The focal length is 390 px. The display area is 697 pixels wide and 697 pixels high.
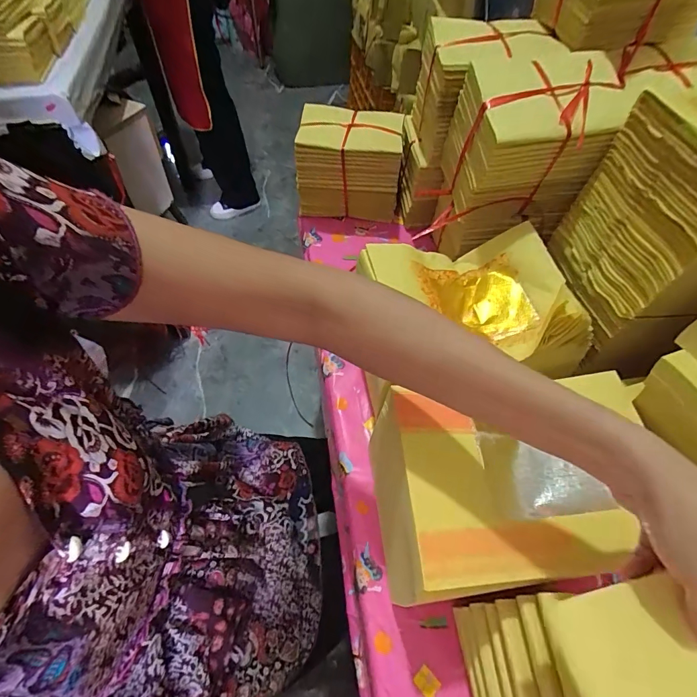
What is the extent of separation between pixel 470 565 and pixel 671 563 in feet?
0.395

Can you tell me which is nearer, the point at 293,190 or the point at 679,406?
the point at 679,406

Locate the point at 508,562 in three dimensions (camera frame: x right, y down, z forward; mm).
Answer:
(121, 161, 297)

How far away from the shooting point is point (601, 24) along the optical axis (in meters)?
0.445

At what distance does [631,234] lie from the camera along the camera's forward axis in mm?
391

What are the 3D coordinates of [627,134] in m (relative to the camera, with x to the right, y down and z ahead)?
(0.269, -0.206, 0.380)

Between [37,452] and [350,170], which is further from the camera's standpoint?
[350,170]

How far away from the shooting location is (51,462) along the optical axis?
208 millimetres

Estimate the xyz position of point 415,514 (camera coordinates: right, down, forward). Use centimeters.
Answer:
(5.1, 12.7, 30.3)

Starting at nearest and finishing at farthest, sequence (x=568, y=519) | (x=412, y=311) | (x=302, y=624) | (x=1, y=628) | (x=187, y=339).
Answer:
1. (x=1, y=628)
2. (x=412, y=311)
3. (x=568, y=519)
4. (x=302, y=624)
5. (x=187, y=339)

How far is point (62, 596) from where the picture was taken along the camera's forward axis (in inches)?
8.65

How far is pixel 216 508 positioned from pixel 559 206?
0.559 m

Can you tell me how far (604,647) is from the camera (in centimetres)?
23.9

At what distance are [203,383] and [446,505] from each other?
3.911 feet

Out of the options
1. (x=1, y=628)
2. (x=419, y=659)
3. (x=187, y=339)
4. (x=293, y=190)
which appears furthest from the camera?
(x=293, y=190)

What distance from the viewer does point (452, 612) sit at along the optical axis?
0.383 m

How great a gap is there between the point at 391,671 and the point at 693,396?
0.354m

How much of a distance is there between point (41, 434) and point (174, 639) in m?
0.289

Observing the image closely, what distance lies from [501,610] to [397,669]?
0.385 ft

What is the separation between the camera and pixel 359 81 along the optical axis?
207.4 centimetres

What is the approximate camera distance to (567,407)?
0.232m

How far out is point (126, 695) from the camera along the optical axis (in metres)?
0.314

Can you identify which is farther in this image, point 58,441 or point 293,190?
point 293,190
